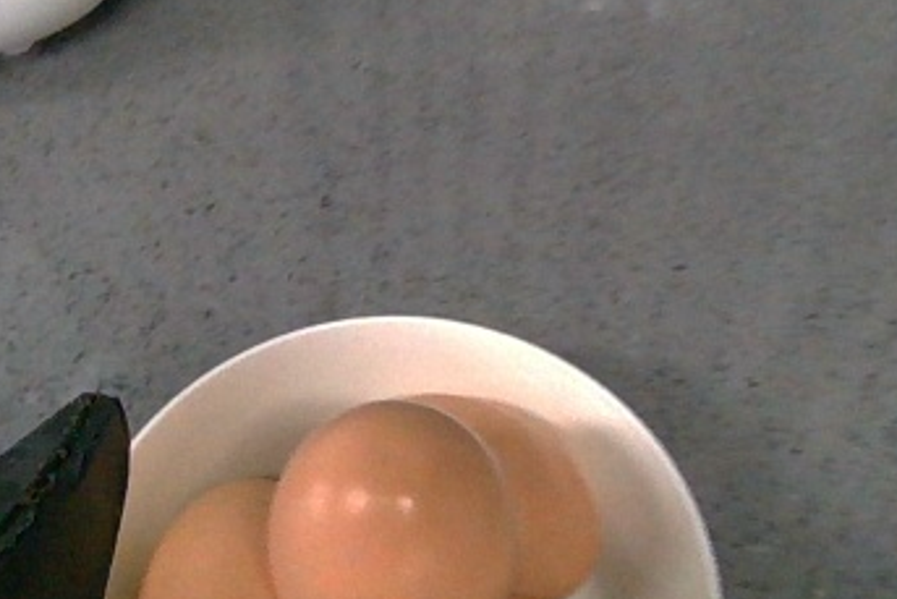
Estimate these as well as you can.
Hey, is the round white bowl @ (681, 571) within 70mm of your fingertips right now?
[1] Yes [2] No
[2] No
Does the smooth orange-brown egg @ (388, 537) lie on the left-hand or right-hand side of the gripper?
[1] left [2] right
[1] left
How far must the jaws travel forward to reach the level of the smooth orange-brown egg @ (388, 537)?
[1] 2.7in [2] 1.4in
[2] 1.4in
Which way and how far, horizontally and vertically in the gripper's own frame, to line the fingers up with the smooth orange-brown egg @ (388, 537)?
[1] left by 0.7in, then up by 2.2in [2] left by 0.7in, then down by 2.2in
[2] left by 0.7in, then down by 2.2in
